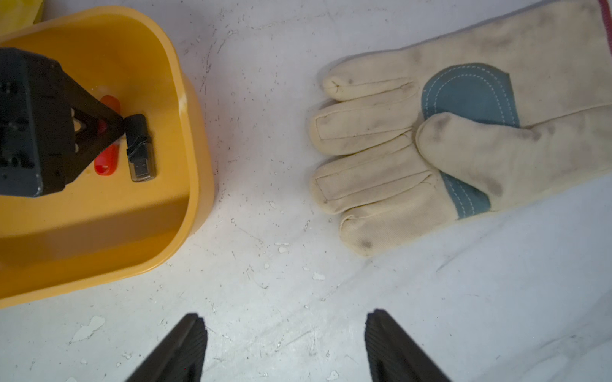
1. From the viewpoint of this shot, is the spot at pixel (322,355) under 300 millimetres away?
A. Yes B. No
A
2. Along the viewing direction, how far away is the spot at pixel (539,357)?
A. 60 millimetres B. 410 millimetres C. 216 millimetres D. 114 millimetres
C
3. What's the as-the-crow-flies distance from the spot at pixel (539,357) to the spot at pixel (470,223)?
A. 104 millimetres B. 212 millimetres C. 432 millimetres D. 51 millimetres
A
